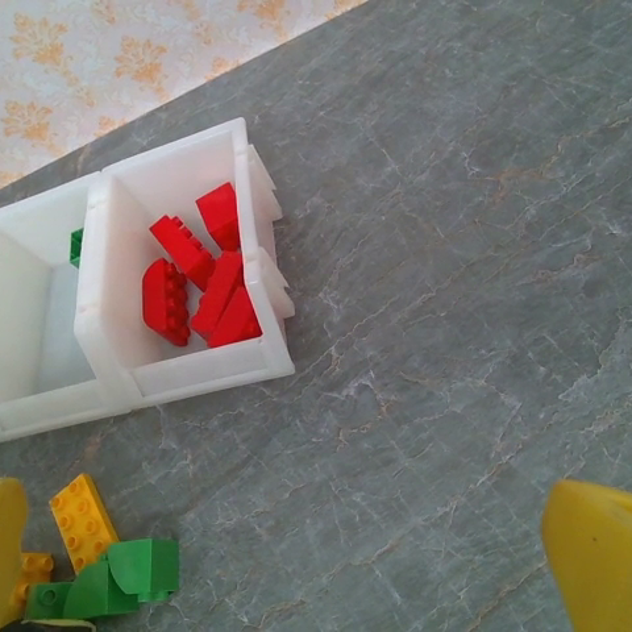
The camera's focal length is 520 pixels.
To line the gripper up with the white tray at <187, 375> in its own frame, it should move 63mm left and 111mm down.
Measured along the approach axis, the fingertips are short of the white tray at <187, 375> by 213mm.
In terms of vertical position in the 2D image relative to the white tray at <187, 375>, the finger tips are further down.
